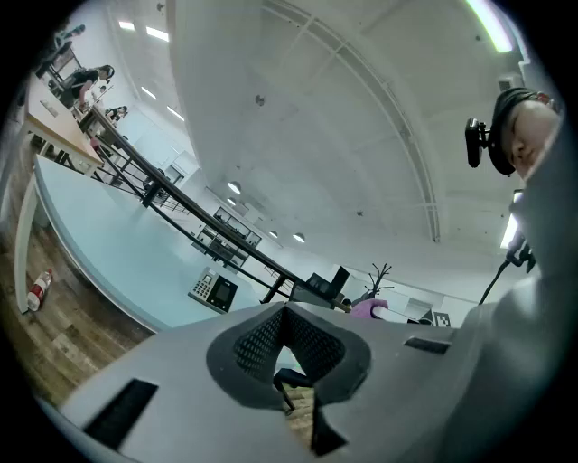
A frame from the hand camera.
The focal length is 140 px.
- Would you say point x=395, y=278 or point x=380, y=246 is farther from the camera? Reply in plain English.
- Point x=380, y=246, by depth.
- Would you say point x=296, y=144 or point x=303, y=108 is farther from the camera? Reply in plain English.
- Point x=296, y=144, by depth.
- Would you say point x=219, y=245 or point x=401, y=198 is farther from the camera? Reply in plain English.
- Point x=219, y=245, by depth.
